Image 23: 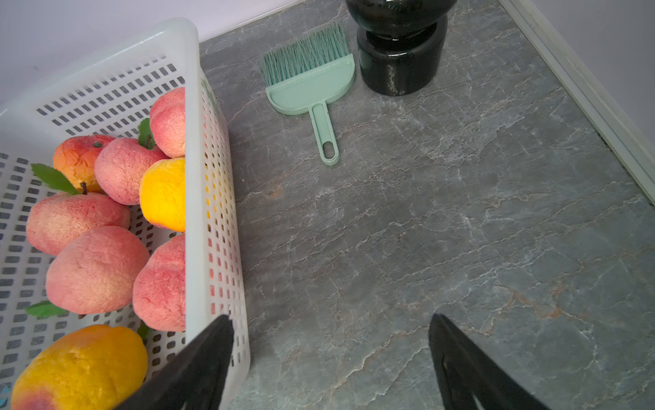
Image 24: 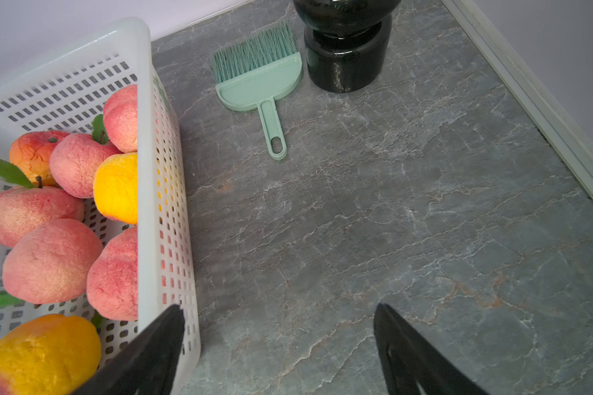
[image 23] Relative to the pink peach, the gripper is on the right.
